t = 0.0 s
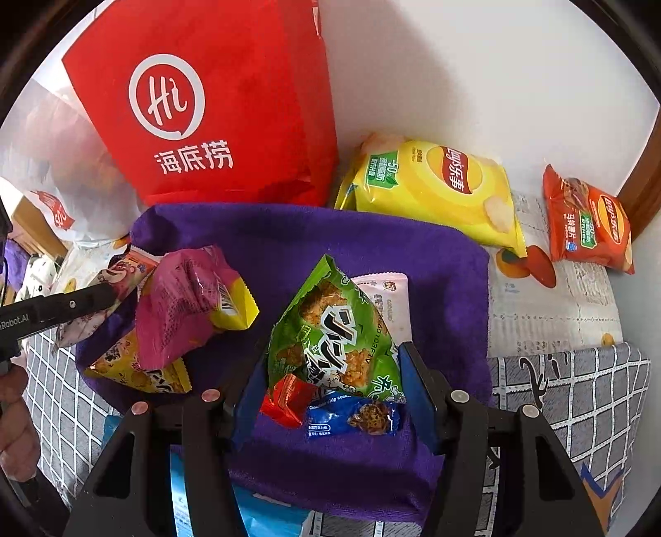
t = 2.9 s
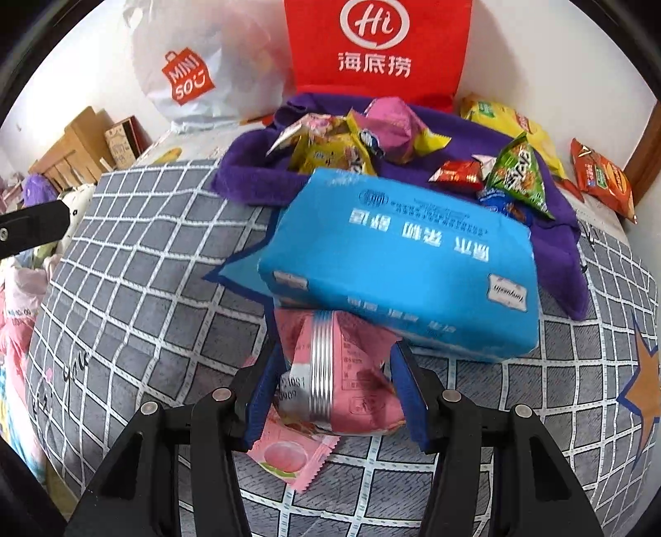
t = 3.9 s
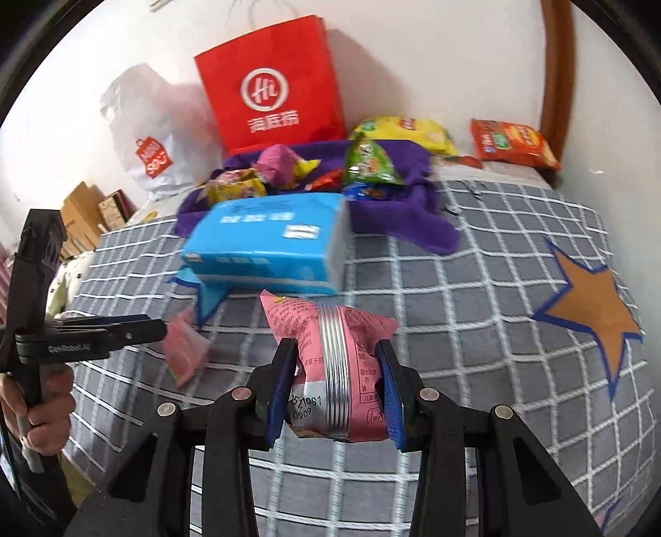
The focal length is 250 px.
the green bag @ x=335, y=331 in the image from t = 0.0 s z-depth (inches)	4.2
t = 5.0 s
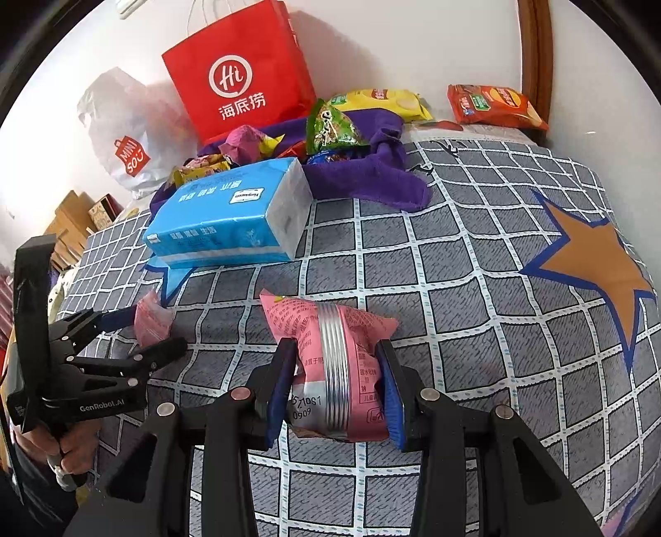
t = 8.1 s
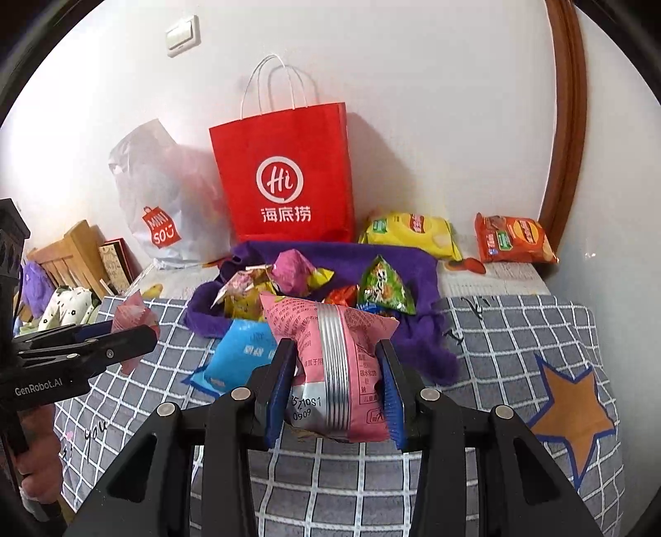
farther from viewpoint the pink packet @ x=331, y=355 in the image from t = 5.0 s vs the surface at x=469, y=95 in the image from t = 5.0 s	surface at x=469, y=95 in the image from t = 5.0 s
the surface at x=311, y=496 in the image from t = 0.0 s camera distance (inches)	4.2
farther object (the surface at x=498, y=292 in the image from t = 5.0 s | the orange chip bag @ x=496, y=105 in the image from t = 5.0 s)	orange chip bag @ x=496, y=105 in the image from t = 5.0 s
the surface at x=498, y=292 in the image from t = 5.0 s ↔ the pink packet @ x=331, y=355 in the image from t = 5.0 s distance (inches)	4.8
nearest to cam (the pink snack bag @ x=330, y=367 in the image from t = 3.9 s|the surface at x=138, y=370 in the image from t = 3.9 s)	pink snack bag @ x=330, y=367 in the image from t = 3.9 s
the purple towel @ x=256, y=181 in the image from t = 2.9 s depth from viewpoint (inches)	7.6
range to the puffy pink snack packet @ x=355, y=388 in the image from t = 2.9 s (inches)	3.7
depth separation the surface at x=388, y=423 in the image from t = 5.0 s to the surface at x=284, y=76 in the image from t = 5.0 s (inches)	8.9
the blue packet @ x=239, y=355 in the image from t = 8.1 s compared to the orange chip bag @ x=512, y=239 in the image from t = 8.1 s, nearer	blue packet
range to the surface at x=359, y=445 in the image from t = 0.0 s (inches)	5.5
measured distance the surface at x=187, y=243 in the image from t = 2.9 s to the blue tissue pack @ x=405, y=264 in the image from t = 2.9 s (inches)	7.6
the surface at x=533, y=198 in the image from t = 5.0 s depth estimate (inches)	7.6
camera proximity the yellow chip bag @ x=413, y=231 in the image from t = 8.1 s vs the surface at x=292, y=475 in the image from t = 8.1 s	surface at x=292, y=475 in the image from t = 8.1 s
